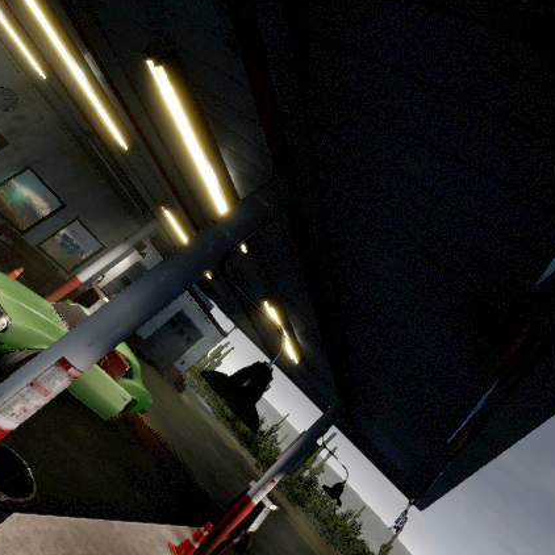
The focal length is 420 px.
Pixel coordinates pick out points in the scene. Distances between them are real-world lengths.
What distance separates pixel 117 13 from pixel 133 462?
877cm

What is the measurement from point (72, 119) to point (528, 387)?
45.3ft

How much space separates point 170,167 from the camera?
685 cm

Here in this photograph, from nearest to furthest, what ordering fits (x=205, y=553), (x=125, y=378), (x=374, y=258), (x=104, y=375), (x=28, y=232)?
(x=374, y=258), (x=205, y=553), (x=104, y=375), (x=125, y=378), (x=28, y=232)

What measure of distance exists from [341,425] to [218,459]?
10071 millimetres

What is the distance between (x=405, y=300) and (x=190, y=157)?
376 cm

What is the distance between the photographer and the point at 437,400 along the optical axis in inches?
185

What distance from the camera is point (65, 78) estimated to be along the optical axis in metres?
8.69

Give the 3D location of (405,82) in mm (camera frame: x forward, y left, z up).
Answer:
(2001, -633, 949)

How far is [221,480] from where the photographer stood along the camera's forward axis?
52.9ft

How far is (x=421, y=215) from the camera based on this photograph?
2600 millimetres

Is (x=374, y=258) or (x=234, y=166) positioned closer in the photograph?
(x=374, y=258)

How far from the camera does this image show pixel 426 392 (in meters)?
4.80

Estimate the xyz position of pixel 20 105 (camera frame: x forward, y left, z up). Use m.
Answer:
(12.06, 6.75, 4.57)

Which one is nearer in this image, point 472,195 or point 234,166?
point 472,195

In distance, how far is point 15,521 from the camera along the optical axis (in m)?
4.71

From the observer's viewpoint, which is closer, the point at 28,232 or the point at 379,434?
the point at 379,434

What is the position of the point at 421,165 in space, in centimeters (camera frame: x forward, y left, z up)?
(230, -82, 63)

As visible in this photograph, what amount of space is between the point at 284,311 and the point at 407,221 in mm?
5401

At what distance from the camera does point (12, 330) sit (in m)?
7.39

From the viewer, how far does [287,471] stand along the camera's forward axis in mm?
8156

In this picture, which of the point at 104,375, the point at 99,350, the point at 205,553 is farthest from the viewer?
the point at 104,375

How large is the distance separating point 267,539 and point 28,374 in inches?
592
